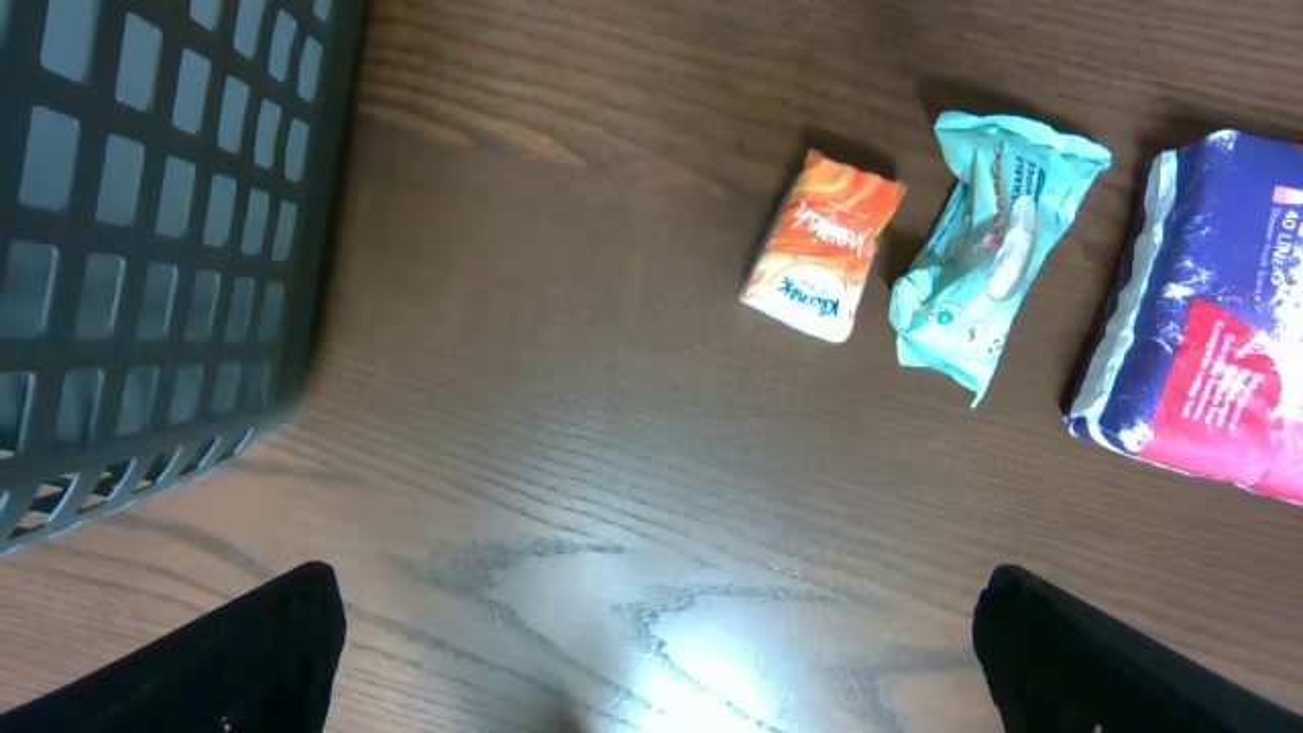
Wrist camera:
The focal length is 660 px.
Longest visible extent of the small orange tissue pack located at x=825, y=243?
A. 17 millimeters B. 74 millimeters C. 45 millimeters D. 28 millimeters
B

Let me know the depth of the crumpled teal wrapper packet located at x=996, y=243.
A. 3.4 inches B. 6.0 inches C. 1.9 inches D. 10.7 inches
D

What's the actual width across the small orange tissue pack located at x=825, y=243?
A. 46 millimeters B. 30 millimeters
A

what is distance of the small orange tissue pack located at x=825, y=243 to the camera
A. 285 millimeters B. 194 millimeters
A

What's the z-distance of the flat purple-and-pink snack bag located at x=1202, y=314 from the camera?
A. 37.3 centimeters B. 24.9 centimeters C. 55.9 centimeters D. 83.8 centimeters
B

